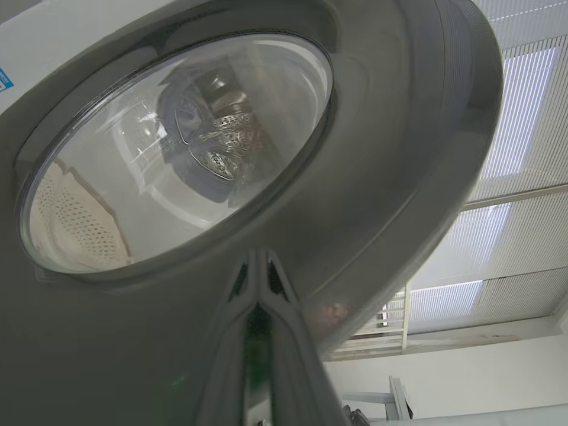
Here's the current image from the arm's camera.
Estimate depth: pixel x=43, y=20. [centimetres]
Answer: about 35.1 centimetres
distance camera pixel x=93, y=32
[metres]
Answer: about 0.366 metres
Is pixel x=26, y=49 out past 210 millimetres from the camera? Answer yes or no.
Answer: yes
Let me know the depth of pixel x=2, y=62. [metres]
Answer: about 0.386 metres
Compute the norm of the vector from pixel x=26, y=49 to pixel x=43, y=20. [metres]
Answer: about 0.060 metres
